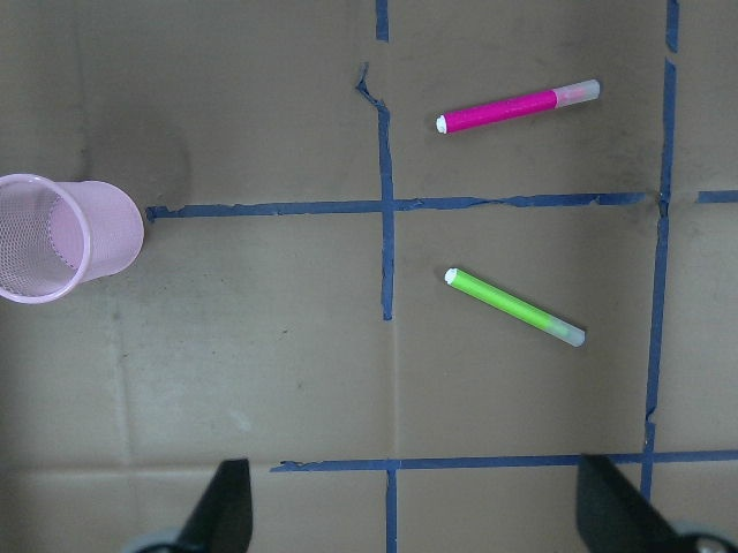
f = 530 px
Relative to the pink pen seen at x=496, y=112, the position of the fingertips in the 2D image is lower.
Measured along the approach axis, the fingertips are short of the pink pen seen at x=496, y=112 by 29.3 centimetres.
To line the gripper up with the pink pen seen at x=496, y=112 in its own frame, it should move 9.0 centimetres right and 16.7 centimetres up.
